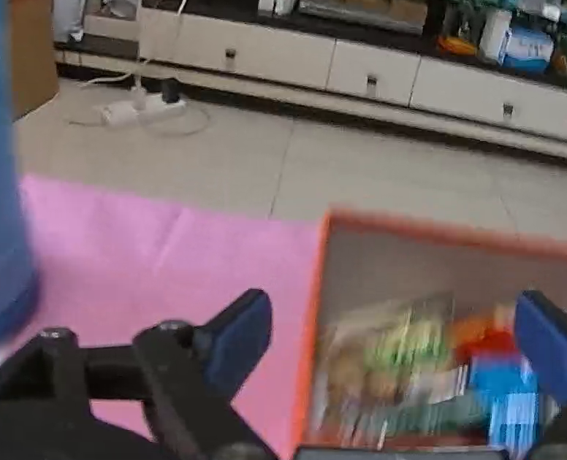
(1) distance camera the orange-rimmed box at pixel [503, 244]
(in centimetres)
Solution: The depth is 32.9 centimetres.
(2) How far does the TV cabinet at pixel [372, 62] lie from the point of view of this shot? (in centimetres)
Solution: Somewhere near 142.7 centimetres.
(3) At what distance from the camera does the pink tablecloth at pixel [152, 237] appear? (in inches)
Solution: Around 17.6 inches.
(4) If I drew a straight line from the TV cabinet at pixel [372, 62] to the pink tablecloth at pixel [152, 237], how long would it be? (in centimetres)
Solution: It comes to 113.9 centimetres.
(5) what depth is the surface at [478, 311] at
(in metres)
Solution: 0.362 metres.
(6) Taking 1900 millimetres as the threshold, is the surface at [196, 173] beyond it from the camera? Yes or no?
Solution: no
